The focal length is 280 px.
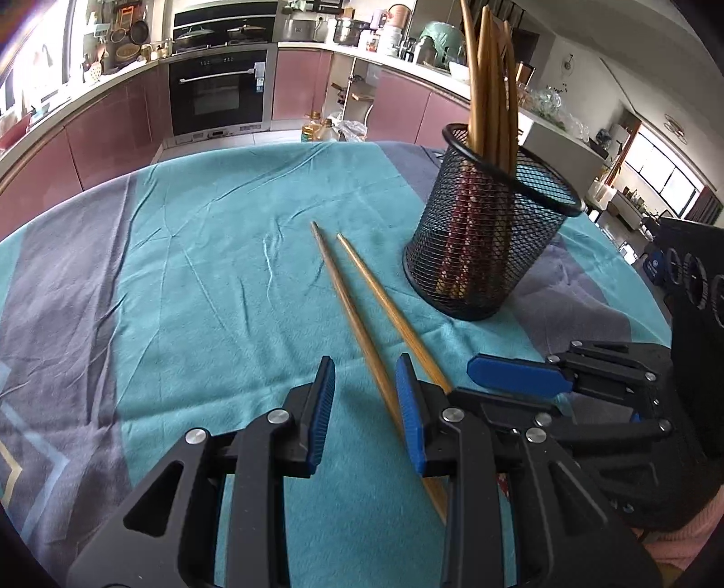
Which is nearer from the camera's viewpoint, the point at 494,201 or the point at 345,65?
the point at 494,201

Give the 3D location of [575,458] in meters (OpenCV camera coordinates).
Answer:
(0.075, 0.059, 0.064)

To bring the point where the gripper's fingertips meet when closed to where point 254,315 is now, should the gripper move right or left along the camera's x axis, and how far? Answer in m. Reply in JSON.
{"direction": "left", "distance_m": 0.059}

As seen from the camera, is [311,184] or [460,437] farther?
[311,184]

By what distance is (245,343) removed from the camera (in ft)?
0.425

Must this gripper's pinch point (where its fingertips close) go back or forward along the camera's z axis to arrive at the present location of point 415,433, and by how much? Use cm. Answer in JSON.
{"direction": "back", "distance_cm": 5.6}

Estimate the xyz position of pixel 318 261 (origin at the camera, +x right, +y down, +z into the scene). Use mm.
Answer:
(-29, -19, 172)

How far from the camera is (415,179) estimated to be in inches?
9.95

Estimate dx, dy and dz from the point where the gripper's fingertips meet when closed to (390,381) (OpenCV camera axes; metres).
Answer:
(0.013, 0.009, 0.001)

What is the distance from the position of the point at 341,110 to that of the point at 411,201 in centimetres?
164.9

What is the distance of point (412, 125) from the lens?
0.883 metres

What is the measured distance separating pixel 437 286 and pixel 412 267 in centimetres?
2.2

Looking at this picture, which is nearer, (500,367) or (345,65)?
(500,367)

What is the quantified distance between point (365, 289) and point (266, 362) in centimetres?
7.2

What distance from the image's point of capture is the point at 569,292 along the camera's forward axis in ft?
0.683

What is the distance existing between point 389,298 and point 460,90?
77.6cm

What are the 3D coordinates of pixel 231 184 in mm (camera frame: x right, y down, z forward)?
(-112, -91, 203)

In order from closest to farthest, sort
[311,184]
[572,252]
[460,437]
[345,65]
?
[460,437], [311,184], [572,252], [345,65]

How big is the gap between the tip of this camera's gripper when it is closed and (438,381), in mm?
40

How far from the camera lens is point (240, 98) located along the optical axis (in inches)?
60.40

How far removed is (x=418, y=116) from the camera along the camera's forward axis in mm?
830

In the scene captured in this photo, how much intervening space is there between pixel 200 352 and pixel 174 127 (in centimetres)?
227.9

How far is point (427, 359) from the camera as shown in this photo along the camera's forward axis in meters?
0.142

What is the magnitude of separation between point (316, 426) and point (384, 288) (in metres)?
0.104

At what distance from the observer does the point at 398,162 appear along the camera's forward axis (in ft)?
0.863

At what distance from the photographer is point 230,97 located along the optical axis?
4.897 feet

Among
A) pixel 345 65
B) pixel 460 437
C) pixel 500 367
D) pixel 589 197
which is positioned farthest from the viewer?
pixel 589 197
